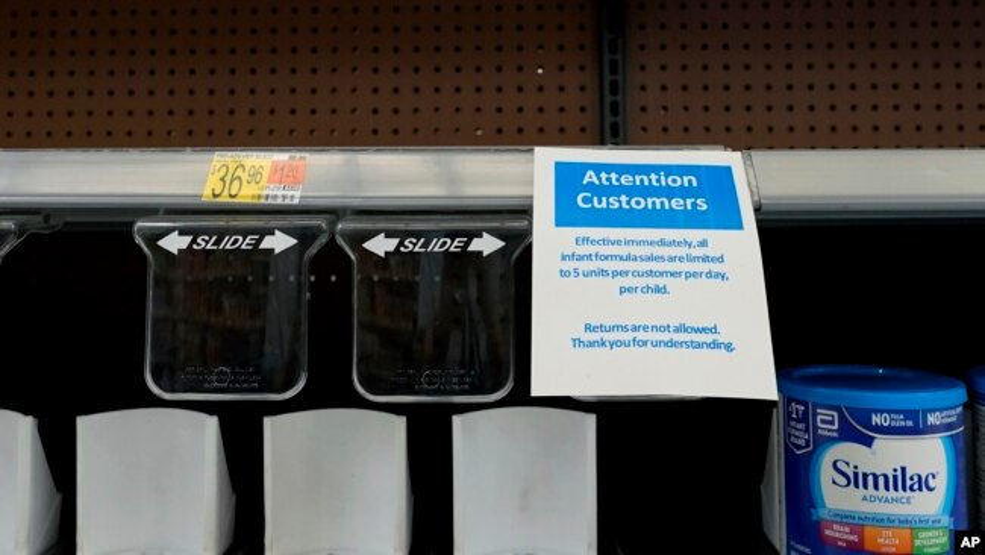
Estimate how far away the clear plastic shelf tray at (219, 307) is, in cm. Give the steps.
Edges: (133, 234), (329, 234)
True size ≈ 22.9 cm
Size in pixels = 329 − 133 = 196 px
Focal length ≈ 720 px
Distance from the camera = focal length × true size ÷ size in pixels = 720 × 22.9 ÷ 196 = 84.1 cm
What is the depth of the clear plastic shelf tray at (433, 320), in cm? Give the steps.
Edges: (335, 233), (530, 233)
True size ≈ 22.6 cm
Size in pixels = 530 − 335 = 195 px
Distance from the camera = focal length × true size ÷ size in pixels = 720 × 22.6 ÷ 195 = 83.4 cm
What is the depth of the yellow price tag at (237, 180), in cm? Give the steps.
Edges: (206, 177), (268, 177)
True size ≈ 5.7 cm
Size in pixels = 268 − 206 = 62 px
Distance from the camera = focal length × true size ÷ size in pixels = 720 × 5.7 ÷ 62 = 66.2 cm
